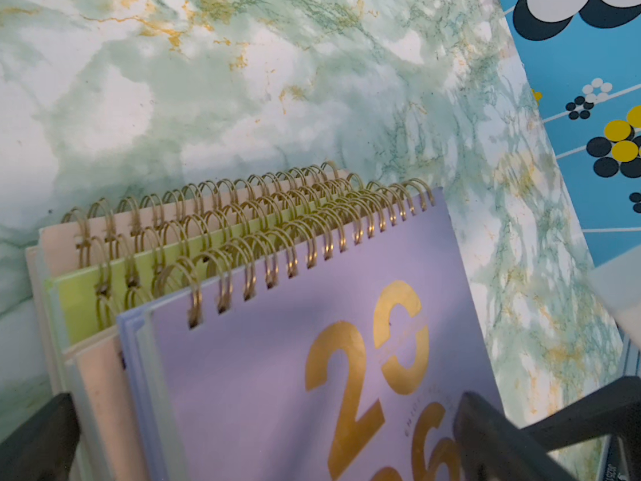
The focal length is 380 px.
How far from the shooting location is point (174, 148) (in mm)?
150

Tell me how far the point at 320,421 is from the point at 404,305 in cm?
5.7

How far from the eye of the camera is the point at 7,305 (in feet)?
0.336

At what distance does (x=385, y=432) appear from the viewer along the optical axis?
13.8 cm

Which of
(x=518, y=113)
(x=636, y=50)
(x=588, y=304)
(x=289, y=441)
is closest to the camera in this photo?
(x=289, y=441)

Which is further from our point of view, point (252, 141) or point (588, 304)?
point (588, 304)

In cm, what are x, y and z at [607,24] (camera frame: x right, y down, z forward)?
(39.5, -28.7, 58.2)

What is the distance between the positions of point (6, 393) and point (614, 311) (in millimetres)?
173

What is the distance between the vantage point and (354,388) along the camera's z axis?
129 millimetres

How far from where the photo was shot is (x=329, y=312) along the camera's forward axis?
125 mm

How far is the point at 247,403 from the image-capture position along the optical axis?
3.87 inches

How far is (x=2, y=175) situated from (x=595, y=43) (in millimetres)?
735

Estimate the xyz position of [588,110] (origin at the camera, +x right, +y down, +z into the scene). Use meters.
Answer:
(0.388, -0.184, 0.625)

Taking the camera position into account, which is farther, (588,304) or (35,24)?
(588,304)

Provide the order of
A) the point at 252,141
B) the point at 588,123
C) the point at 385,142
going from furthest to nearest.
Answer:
the point at 588,123 > the point at 385,142 > the point at 252,141

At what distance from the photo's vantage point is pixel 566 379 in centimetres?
43.3

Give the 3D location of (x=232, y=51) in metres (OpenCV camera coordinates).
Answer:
(-0.044, -0.089, 0.180)

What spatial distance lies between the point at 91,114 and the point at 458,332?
0.172 metres

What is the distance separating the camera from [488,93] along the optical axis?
0.444 m

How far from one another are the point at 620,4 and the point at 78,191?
2.370ft

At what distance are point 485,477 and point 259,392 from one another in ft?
0.170

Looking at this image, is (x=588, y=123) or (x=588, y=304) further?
(x=588, y=123)

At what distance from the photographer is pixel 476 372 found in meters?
0.191
